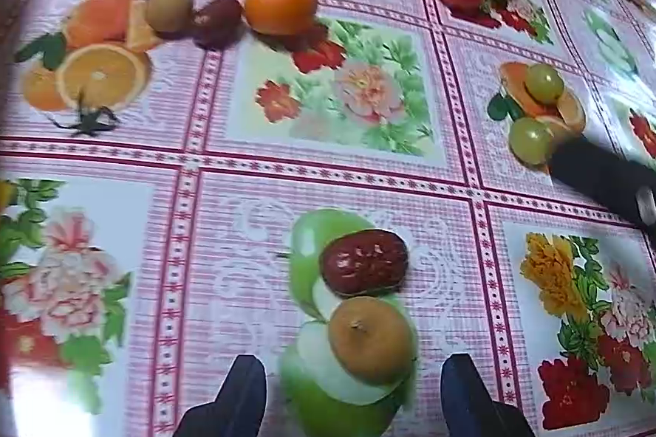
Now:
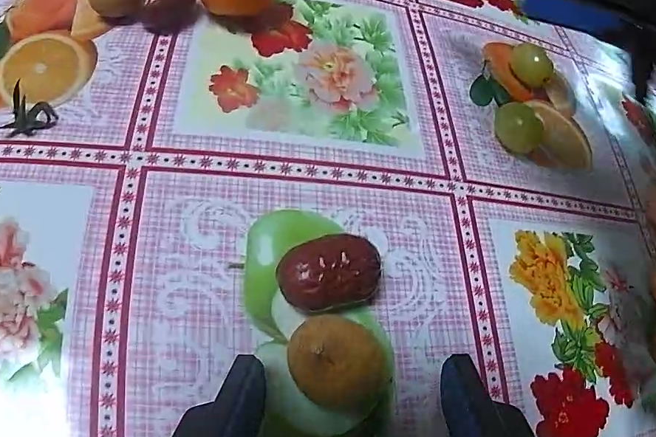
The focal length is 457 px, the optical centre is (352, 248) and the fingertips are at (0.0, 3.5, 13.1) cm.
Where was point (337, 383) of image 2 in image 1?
[369, 358]
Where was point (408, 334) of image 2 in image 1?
[430, 319]
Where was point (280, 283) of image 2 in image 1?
[321, 270]
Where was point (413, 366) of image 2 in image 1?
[434, 347]
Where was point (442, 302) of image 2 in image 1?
[461, 292]
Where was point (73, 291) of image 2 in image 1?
[136, 274]
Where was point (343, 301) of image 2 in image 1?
[376, 286]
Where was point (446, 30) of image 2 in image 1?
[467, 51]
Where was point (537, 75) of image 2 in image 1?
[549, 93]
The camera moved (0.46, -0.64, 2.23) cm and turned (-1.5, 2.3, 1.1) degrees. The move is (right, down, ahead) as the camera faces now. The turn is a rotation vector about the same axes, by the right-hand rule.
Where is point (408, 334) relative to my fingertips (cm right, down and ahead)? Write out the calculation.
In image 1: (430, 319)
Lens distortion: small
Without the rotation = (430, 319) rotated by (1.5, -2.3, -1.1) degrees = (412, 305)
Parallax in y = 305 - 334 = -29 px
Pixels from centre = 305 - 248 = 57 px
Depth = (focal length * move down - pixels from centre * move ahead) / parallax = (457 * (-0.64) - 57 * 2.23) / (-29) = (-292.48 - 127.11) / (-29) = -419.59 / (-29) = 14.5 cm
Right of the camera = (x - centre x) * depth / focal length = (408 - 352) * 14.5 / 457 = 1.8 cm
Down from the camera = (y - centre y) * depth / focal length = (334 - 248) * 14.5 / 457 = 2.7 cm
Offset = (right, down, depth) - fingertips = (1.8, 2.7, 14.5) - (0.0, 3.5, 13.1) = (1.8, -0.8, 1.4) cm
Between the fingers? maybe
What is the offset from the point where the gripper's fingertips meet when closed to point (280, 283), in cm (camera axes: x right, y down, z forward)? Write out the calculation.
In image 1: (321, 270)
Lens distortion: small
Without the rotation = (321, 270) rotated by (1.5, -2.3, -1.1) degrees = (303, 259)
Parallax in y = 259 - 283 = -24 px
Pixels from centre = 259 - 248 = 11 px
Depth = (focal length * move down - pixels from centre * move ahead) / parallax = (457 * (-0.64) - 11 * 2.23) / (-24) = (-292.48 - 24.53) / (-24) = -317.01 / (-24) = 13.2 cm
Right of the camera = (x - centre x) * depth / focal length = (280 - 352) * 13.2 / 457 = -2.1 cm
Down from the camera = (y - centre y) * depth / focal length = (283 - 248) * 13.2 / 457 = 1.0 cm
Offset = (right, down, depth) - fingertips = (-2.1, 1.0, 13.2) - (0.0, 3.5, 13.1) = (-2.1, -2.5, 0.1) cm
Between the fingers? no
